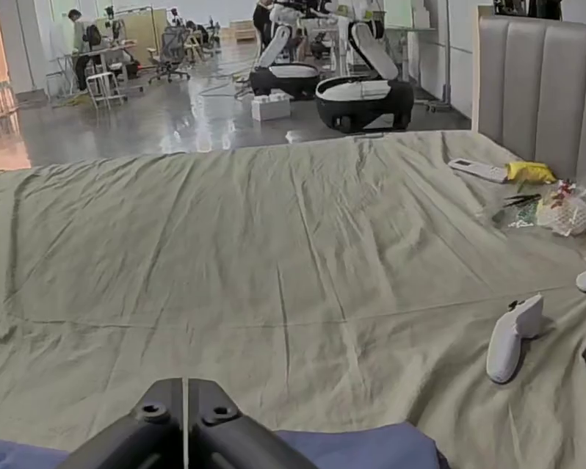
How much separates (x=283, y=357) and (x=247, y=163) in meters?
0.69

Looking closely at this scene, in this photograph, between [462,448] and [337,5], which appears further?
[337,5]

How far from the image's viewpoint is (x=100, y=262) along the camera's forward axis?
64.7cm

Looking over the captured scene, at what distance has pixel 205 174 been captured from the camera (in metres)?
1.00

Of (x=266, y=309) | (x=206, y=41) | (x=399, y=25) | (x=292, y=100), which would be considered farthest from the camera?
(x=206, y=41)

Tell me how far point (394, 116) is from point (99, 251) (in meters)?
2.70

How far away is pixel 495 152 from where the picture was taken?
1.03 m

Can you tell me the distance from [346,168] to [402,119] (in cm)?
219.9

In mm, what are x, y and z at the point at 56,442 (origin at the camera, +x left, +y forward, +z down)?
(226, 342, 219)

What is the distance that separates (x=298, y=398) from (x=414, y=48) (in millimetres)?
4587

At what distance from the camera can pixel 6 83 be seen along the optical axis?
565.1cm

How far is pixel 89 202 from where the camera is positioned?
872 millimetres

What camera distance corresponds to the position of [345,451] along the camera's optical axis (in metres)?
0.34

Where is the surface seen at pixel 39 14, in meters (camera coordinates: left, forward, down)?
(4.189, 5.534, -3.845)

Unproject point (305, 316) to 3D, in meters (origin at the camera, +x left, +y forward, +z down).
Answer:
(-0.019, 0.537, 0.106)

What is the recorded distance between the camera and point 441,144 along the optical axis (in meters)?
1.12

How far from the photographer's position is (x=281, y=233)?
0.73m

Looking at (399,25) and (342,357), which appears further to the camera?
(399,25)

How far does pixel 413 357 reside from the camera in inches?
18.46

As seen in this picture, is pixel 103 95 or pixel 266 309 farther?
pixel 103 95

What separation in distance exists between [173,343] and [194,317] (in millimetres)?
54

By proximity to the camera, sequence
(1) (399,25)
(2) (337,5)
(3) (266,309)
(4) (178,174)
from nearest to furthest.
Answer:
(3) (266,309), (4) (178,174), (2) (337,5), (1) (399,25)

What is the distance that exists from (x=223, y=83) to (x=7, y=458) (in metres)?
5.95
